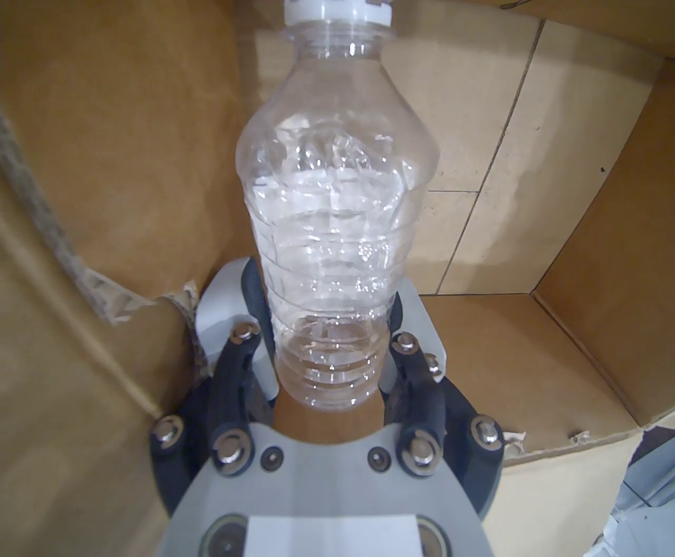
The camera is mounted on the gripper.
Which is nearest the camera out of pixel (408, 85) and pixel (367, 103)?
A. pixel (367, 103) B. pixel (408, 85)
=> A.
Which is nearest the camera out of pixel (252, 437) and pixel (353, 327)?
A. pixel (353, 327) B. pixel (252, 437)
=> B.
camera to pixel (364, 225) distance pls
A. 79 millimeters B. 56 millimeters C. 111 millimeters D. 156 millimeters
=> A.
Guess how far pixel (310, 286) is from the lens.
A. 91 millimeters B. 55 millimeters C. 151 millimeters D. 34 millimeters
=> A.
